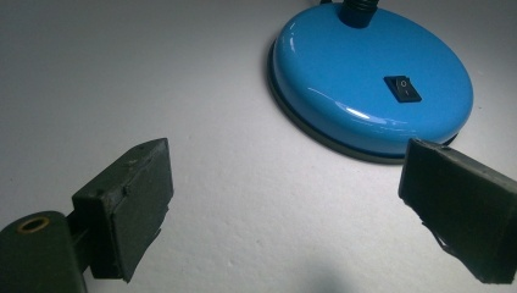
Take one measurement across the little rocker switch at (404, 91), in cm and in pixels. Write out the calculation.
Physical span ≈ 1.9 cm
Edges: (394, 76), (411, 102)
Apparent span = √((411 - 394)² + (102 - 76)²) = 31 px
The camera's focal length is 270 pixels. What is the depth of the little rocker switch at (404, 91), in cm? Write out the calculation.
Distance from the camera = focal length × physical span / apparent span = 270 × 1.9 / 31 = 16.5 cm
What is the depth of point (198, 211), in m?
0.127
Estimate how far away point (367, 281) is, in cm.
11.8
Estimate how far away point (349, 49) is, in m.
0.176
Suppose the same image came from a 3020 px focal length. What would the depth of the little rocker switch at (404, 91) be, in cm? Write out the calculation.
Distance from the camera = focal length × physical span / apparent span = 3020 × 1.9 / 31 = 185.1 cm
